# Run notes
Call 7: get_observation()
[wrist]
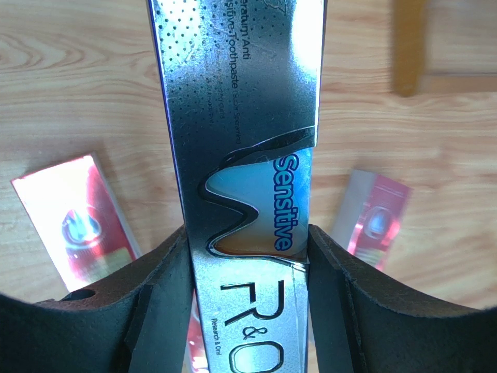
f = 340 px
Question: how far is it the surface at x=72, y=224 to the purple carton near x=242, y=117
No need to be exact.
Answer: Measured point to point, the surface at x=72, y=224 and the purple carton near x=242, y=117 are 198 mm apart.

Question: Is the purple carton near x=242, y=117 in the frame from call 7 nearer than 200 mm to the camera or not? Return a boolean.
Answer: True

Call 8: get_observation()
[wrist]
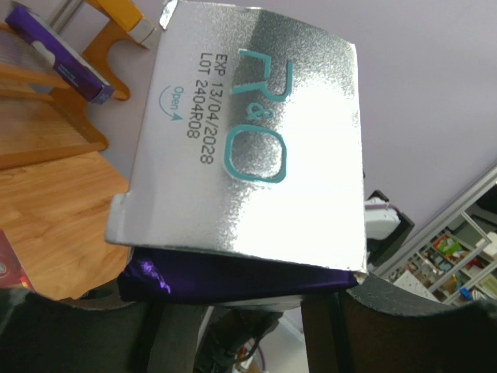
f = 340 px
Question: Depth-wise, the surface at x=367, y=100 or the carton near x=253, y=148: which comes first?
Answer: The nearer to the camera, of the surface at x=367, y=100 and the carton near x=253, y=148, is the carton near x=253, y=148.

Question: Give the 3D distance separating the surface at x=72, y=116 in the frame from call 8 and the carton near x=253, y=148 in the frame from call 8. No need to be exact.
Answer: Straight-line distance, the surface at x=72, y=116 in the frame from call 8 to the carton near x=253, y=148 in the frame from call 8: 879 mm.

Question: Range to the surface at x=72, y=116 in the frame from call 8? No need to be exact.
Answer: The picture puts the surface at x=72, y=116 in the frame from call 8 at a depth of 836 mm.

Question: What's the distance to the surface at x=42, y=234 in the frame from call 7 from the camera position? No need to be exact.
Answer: The camera depth at the surface at x=42, y=234 in the frame from call 7 is 242 mm.

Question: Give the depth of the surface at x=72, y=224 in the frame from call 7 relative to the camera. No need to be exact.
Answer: The camera is separated from the surface at x=72, y=224 in the frame from call 7 by 249 mm.

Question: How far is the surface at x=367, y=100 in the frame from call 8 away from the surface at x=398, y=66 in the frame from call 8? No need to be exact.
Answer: The 3D distance between the surface at x=367, y=100 in the frame from call 8 and the surface at x=398, y=66 in the frame from call 8 comes to 103 mm.

